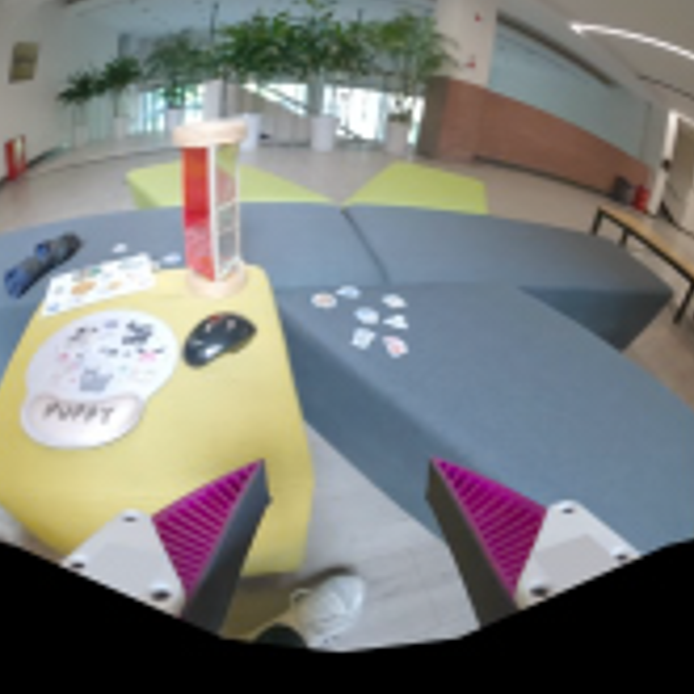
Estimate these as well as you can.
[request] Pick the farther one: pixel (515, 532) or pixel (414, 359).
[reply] The farther one is pixel (414, 359).
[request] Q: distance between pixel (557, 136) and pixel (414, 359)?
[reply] 19.7 ft
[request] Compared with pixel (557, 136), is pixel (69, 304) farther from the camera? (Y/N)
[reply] N
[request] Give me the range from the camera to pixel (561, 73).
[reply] Somewhere near 12.3 ft.
